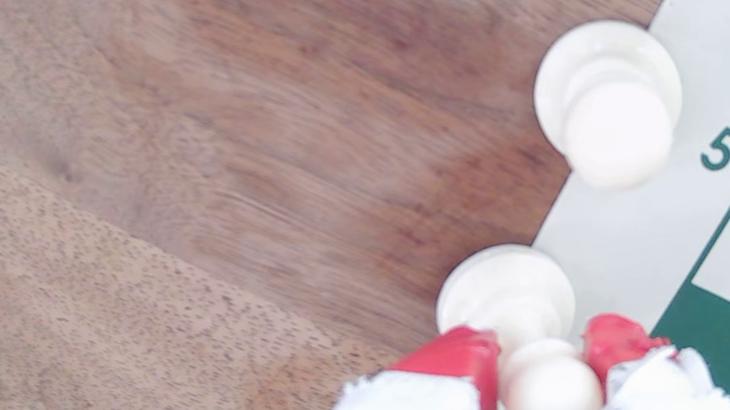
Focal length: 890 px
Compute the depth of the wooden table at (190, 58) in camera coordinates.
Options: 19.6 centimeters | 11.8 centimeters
11.8 centimeters
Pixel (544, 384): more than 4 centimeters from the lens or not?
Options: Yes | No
Yes
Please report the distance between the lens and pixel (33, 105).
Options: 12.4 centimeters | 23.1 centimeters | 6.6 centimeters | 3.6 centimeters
12.4 centimeters
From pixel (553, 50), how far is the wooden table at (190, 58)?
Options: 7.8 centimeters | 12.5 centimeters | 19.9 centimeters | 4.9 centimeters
4.9 centimeters
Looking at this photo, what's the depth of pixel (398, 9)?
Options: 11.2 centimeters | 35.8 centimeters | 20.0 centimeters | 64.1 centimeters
11.2 centimeters
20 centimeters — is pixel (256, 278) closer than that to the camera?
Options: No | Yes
Yes
